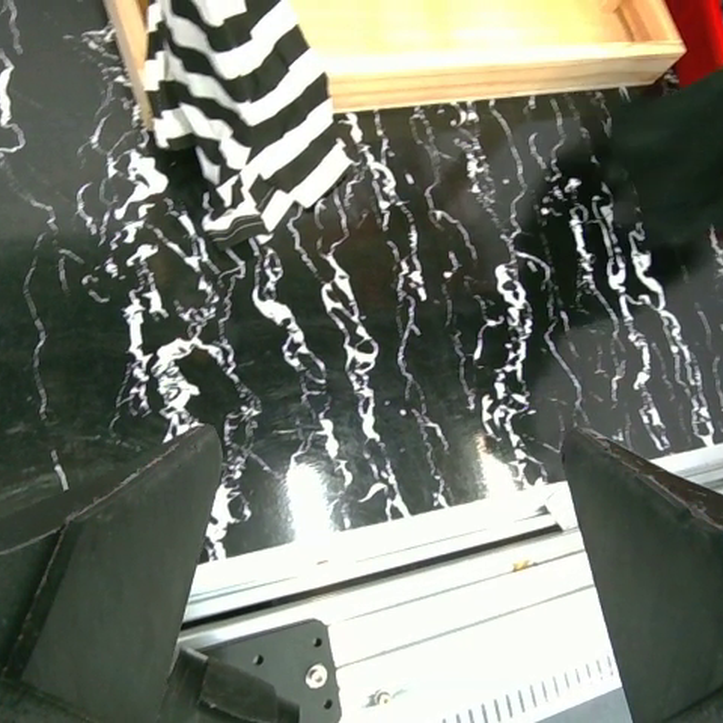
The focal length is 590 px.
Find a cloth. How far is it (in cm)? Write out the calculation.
Location: (256, 106)
Opposite edges: (154, 133), (325, 83)
Apparent span = √((325 − 154)² + (133 − 83)²) = 178 px
Real span ≈ 13.7 cm
Distance from the camera = focal length × real span ÷ apparent span = 590 × 13.7 ÷ 178 = 45.4 cm
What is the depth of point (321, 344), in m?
0.47
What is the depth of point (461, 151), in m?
0.56
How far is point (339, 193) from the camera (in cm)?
50.3
